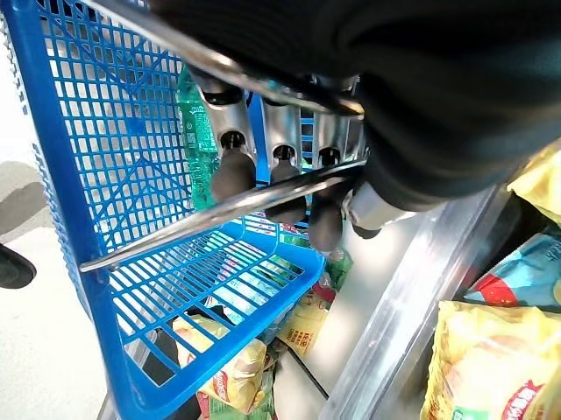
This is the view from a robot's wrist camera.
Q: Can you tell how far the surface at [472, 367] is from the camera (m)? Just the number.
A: 0.284
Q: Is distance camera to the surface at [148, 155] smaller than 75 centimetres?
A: Yes
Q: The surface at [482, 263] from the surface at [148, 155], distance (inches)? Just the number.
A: 17.0
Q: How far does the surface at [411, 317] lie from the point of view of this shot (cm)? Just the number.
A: 29.7
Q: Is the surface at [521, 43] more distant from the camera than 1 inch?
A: Yes
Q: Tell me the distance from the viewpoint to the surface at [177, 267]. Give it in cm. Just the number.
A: 33.8
